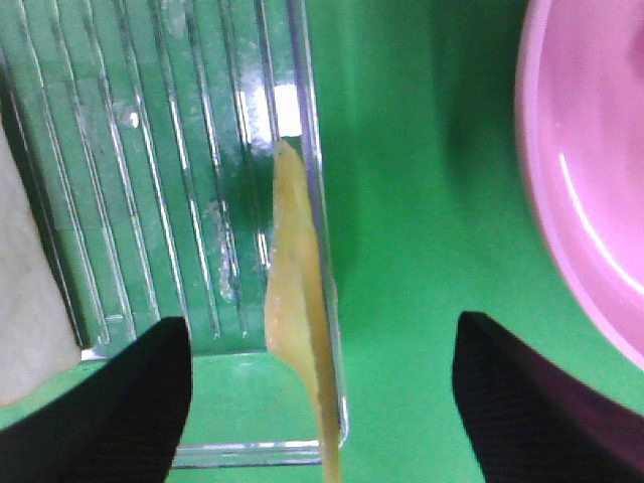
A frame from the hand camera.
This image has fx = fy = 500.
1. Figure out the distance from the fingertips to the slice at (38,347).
11.0 centimetres
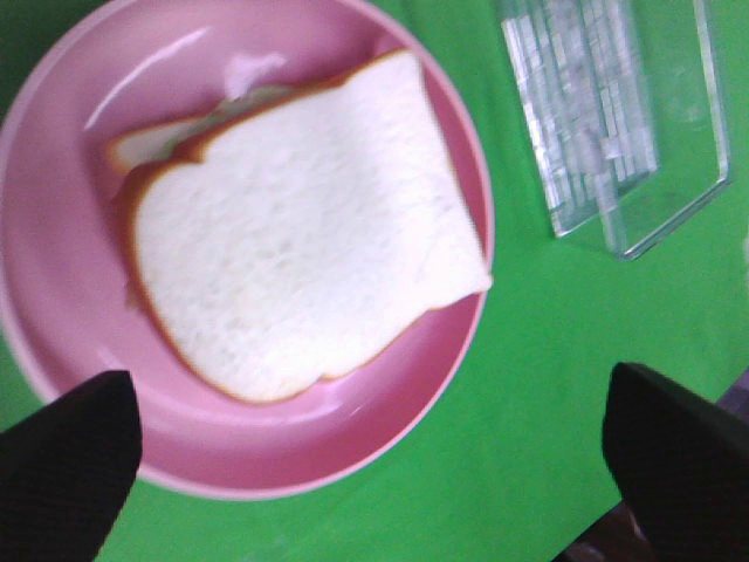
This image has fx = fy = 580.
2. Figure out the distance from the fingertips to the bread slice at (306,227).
11.2 centimetres
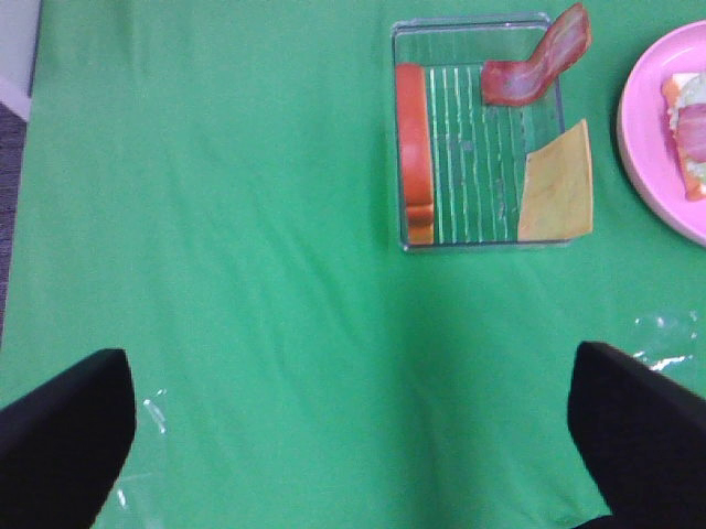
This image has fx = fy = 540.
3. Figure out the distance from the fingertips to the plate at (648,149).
44.6 centimetres
